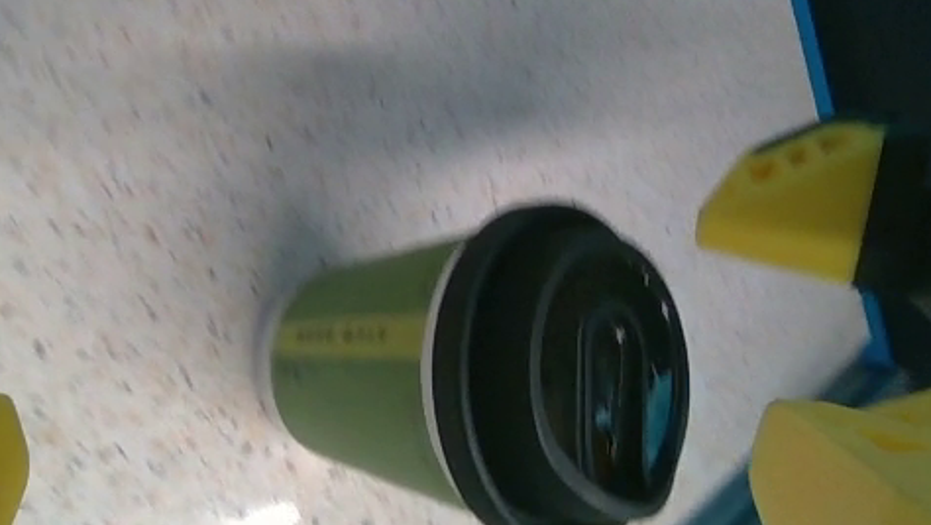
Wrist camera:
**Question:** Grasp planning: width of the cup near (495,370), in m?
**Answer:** 0.08

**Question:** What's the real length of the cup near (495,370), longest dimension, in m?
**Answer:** 0.12

